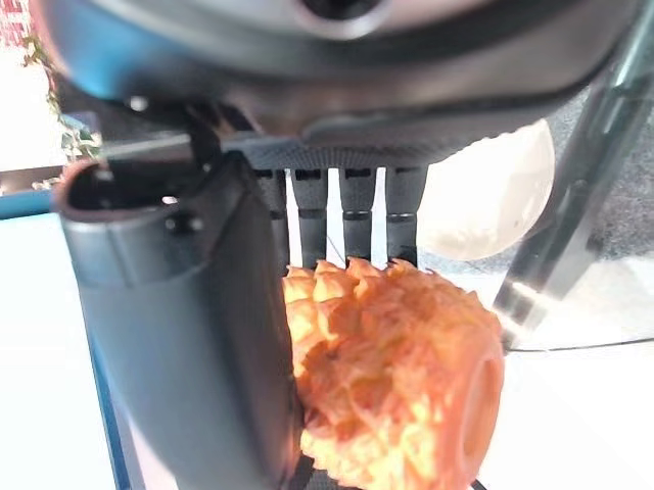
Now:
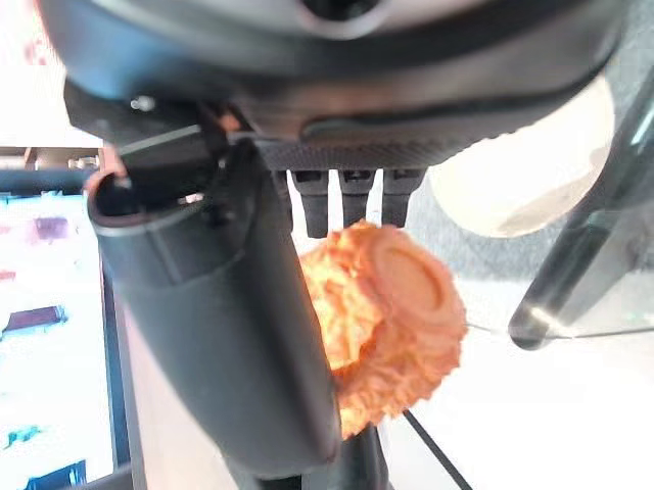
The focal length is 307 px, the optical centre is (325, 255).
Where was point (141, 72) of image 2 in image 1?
on the gripper
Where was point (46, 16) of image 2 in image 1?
on the gripper
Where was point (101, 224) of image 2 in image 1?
on the gripper
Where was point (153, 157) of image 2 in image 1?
on the gripper
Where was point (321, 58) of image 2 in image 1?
on the gripper
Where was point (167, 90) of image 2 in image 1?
on the gripper
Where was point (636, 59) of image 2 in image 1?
hidden
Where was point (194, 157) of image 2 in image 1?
on the gripper
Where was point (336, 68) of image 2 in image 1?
on the gripper
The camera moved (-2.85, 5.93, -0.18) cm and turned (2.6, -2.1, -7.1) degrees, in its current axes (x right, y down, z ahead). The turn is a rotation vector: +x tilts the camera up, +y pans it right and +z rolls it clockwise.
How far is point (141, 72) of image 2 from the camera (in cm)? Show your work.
In image 1: it moves with the camera, so can't triangulate
Estimated depth ≈ 4.3 cm
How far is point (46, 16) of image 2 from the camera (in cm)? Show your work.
In image 1: it moves with the camera, so can't triangulate
Estimated depth ≈ 3.9 cm
